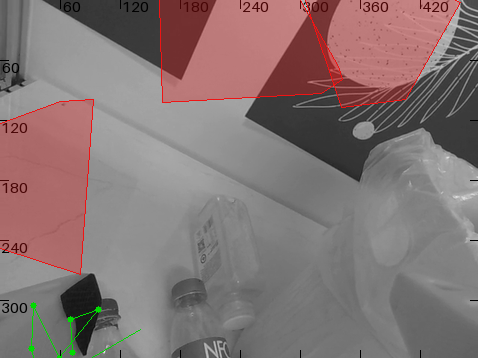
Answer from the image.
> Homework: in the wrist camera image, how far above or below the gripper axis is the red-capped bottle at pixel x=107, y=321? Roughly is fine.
Down: 16 centimeters.
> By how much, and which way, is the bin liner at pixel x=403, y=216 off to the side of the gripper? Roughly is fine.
Right: 10 centimeters.
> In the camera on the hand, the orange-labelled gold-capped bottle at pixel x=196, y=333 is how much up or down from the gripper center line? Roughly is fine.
Down: 20 centimeters.
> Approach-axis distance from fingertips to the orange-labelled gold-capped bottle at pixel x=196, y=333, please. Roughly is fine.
Around 13 centimeters.
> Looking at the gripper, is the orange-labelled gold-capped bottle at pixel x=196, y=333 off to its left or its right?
Left.
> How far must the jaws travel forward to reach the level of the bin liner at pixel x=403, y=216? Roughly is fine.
Around 8 centimeters.
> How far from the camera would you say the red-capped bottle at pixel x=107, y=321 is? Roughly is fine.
Around 27 centimeters.
